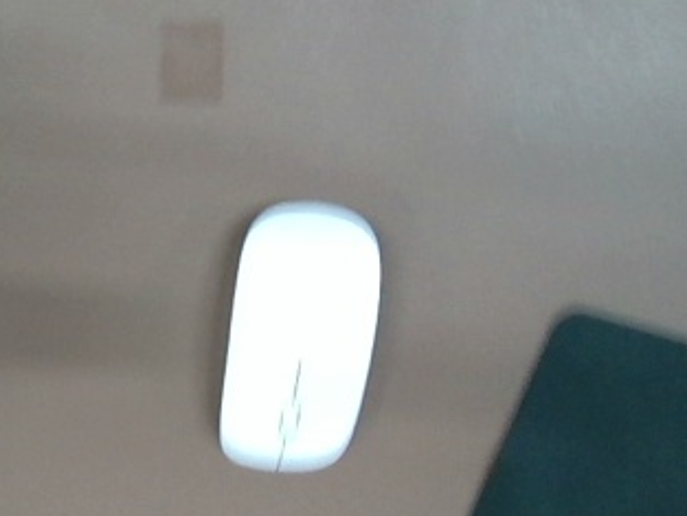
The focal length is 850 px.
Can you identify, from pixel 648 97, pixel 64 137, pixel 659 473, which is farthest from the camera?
pixel 659 473

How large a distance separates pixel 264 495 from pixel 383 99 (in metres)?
0.180

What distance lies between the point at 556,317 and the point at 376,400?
85 mm

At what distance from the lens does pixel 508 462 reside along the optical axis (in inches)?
15.70

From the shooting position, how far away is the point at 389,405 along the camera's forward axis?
380 mm

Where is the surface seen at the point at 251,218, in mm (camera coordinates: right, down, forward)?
(-38, -16, 346)

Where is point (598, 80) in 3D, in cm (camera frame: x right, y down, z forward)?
(9.9, -7.0, 36.0)

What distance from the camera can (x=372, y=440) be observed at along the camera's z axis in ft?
1.257

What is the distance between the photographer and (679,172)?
14.89 inches

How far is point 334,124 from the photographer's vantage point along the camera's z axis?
343 mm

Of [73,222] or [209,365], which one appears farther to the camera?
[209,365]

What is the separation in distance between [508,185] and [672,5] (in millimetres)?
91

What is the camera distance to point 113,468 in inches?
14.19

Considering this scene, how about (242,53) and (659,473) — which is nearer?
(242,53)

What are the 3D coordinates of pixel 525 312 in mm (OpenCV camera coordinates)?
(76, 24, 381)

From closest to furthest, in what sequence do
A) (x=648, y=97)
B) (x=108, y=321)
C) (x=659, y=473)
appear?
(x=108, y=321) → (x=648, y=97) → (x=659, y=473)

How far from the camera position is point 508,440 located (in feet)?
1.298

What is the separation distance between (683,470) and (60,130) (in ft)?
1.050

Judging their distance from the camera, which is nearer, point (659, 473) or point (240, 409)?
point (240, 409)

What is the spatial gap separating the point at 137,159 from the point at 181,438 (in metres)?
0.123

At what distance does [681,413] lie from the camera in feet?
1.341

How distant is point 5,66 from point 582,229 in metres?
0.243

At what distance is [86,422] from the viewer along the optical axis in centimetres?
35.2
